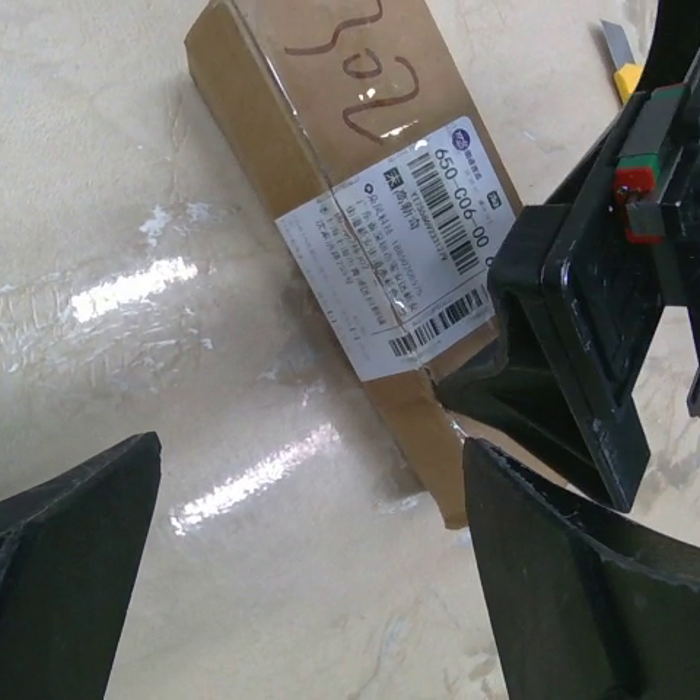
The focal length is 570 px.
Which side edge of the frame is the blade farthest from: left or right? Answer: left
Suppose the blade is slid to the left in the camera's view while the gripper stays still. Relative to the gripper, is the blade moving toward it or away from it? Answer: toward it
